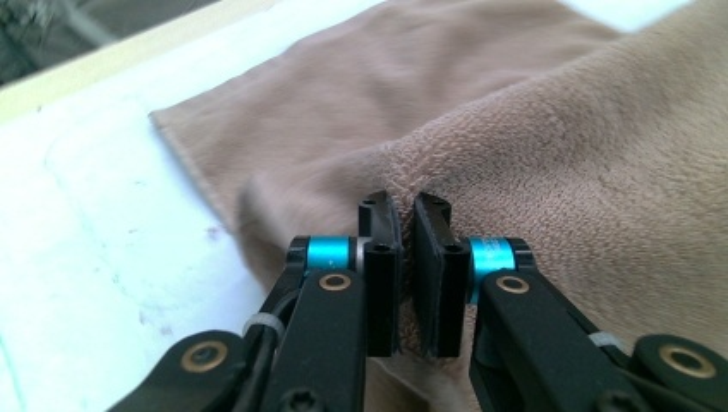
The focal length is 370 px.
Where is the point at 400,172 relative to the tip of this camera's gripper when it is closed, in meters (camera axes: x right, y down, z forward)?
(0.004, -0.020, 0.021)

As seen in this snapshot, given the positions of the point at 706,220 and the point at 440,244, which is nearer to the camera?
the point at 440,244

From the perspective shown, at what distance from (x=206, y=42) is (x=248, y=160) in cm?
14.6

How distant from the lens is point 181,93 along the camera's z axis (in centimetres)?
27.8

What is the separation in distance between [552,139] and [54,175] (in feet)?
0.950

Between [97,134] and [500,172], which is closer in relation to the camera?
[500,172]

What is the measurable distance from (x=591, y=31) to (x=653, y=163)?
0.619ft

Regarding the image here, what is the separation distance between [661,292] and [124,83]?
36.4 centimetres

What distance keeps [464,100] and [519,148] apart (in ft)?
0.390

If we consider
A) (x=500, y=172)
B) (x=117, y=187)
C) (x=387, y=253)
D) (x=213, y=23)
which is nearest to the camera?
(x=387, y=253)

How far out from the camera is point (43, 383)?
0.550ft

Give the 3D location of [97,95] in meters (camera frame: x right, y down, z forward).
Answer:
(-0.202, -0.084, 0.279)

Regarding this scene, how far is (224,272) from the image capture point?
197mm

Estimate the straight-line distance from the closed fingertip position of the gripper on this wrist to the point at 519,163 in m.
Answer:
0.076

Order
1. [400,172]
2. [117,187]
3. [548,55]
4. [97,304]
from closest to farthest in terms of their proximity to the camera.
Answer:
[400,172], [97,304], [117,187], [548,55]

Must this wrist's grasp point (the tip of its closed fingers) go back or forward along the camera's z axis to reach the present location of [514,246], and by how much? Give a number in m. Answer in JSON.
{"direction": "back", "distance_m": 0.026}

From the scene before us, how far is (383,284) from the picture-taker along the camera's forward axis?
0.284 feet

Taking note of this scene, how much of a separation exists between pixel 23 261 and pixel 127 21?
1599 millimetres

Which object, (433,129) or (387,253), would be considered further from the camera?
(433,129)

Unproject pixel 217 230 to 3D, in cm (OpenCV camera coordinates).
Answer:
(-8.3, 1.4, 21.1)

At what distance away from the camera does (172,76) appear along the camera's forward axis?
0.290 m

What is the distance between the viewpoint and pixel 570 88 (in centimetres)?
16.3

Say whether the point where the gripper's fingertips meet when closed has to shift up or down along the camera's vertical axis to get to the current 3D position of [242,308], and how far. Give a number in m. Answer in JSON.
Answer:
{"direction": "down", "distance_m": 0.043}

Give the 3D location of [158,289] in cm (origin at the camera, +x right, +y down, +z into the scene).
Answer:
(-10.6, 4.3, 19.2)

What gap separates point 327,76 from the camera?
28.7 centimetres

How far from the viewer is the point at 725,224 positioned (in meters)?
0.160

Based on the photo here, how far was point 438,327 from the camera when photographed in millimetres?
86
